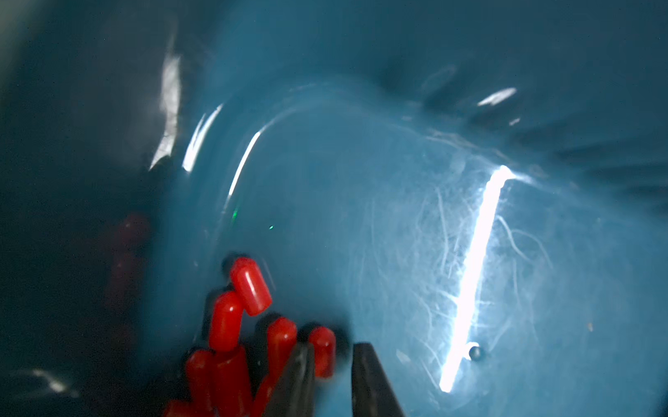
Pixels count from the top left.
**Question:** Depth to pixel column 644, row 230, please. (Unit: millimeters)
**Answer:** The camera is 107 mm from pixel column 644, row 230.

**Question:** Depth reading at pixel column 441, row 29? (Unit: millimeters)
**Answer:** 65 mm, roughly.

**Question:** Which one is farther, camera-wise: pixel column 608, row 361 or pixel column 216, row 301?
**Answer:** Pixel column 608, row 361 is further.

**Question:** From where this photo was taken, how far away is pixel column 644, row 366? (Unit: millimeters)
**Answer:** Pixel column 644, row 366 sits about 115 mm away.

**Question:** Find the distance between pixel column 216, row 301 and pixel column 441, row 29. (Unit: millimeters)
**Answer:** They're about 98 mm apart.

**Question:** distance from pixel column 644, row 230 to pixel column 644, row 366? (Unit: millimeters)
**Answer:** Close to 54 mm.

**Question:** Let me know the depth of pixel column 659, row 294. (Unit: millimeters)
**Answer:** The camera is 111 mm from pixel column 659, row 294.

